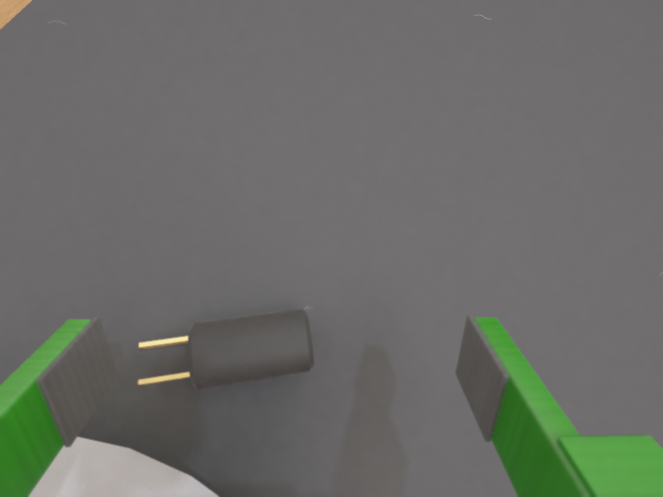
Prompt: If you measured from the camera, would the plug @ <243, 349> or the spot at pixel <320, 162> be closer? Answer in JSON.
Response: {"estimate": "plug @ <243, 349>"}

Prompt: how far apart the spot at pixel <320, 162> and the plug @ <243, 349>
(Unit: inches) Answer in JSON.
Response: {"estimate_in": 3.9}

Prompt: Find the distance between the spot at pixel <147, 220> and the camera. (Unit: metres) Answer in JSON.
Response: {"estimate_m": 0.164}

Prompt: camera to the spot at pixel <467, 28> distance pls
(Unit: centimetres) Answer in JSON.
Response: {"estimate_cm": 23.5}

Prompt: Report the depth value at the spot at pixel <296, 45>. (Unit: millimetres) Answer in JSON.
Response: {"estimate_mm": 211}

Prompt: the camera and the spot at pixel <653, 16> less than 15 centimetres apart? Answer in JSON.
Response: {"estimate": false}

